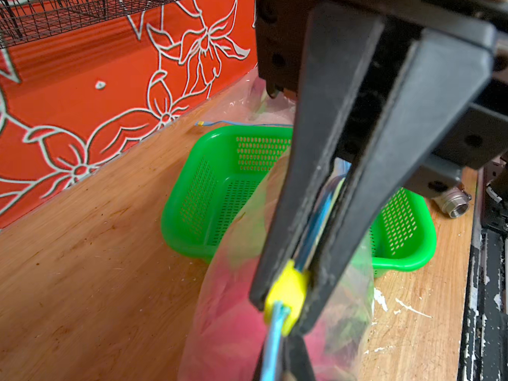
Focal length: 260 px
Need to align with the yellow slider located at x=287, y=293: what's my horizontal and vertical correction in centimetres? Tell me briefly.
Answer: Shift 0.1 cm right and 3.7 cm up.
